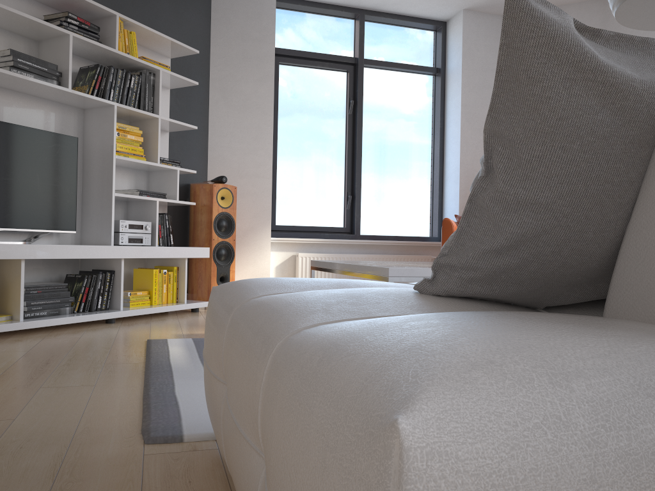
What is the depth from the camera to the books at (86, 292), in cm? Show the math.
Edges: (90, 272), (83, 311)
Physical span across the line of sight ≈ 25.6 cm
Span in pixels = √((90 - 83)² + (311 - 272)²) = 40 px
Focal length ≈ 570 px
Depth = focal length × physical span / span in pixels = 570 × 25.6 / 40 = 364.8 cm
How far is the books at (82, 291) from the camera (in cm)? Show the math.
Edges: (85, 273), (78, 311)
Physical span across the line of sight ≈ 24.7 cm
Span in pixels = √((85 - 78)² + (311 - 273)²) = 39 px
Depth = focal length × physical span / span in pixels = 570 × 24.7 / 39 = 361.0 cm
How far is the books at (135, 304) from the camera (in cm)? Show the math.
Edges: (123, 305), (150, 303)
Physical span across the line of sight ≈ 19.4 cm
Span in pixels = √((150 - 123)² + (305 - 303)²) = 27 px
Depth = focal length × physical span / span in pixels = 570 × 19.4 / 27 = 409.6 cm
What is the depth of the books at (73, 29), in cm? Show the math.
Edges: (54, 21), (99, 39)
Physical span across the line of sight ≈ 31.6 cm
Span in pixels = √((99 - 54)² + (39 - 21)²) = 48 px
Depth = focal length × physical span / span in pixels = 570 × 31.6 / 48 = 375.2 cm
